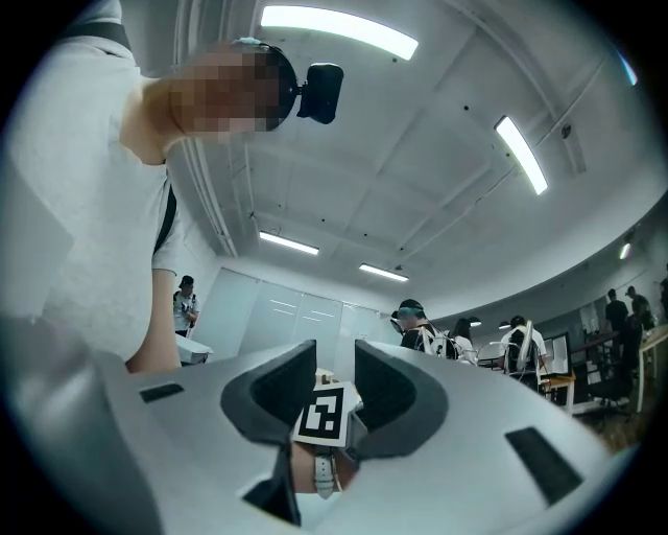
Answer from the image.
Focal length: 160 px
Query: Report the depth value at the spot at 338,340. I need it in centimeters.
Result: The camera is 382.7 cm from the spot at 338,340.
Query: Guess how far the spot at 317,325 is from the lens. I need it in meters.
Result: I'd say 3.874 m.
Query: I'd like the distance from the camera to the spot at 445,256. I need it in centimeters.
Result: 367.7 cm.
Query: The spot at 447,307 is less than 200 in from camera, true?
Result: Yes.
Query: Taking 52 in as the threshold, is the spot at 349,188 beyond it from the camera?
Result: Yes.
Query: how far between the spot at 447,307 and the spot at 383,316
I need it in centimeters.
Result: Close to 178.5 cm.
